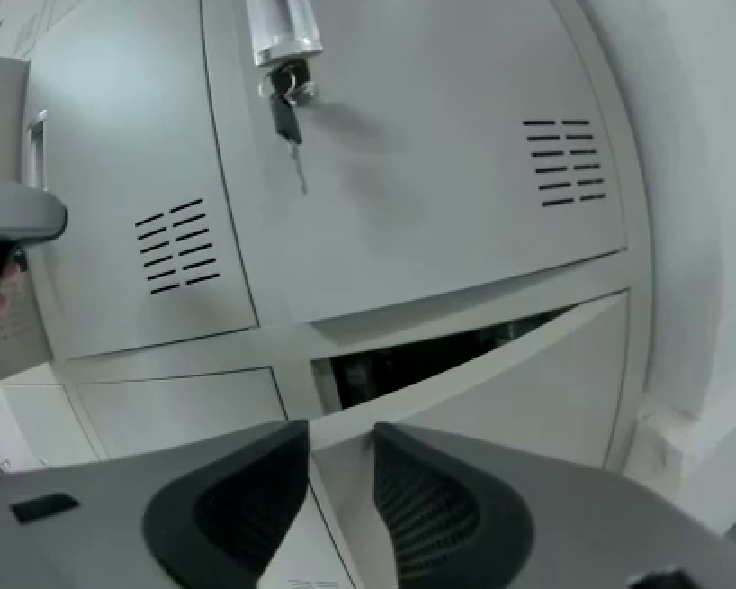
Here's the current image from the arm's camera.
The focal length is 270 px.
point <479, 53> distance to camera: 142 millimeters
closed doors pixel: <288, 107>
